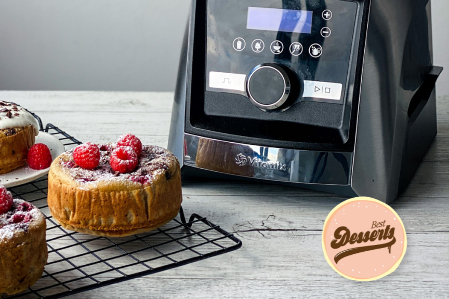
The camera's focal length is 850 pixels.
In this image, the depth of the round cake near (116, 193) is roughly 26 in.
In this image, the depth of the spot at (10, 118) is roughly 32 in.
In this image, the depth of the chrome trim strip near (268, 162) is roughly 28 in.
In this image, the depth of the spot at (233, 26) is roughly 28 in.
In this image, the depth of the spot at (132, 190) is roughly 26 in.
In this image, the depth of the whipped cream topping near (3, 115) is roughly 32 in.
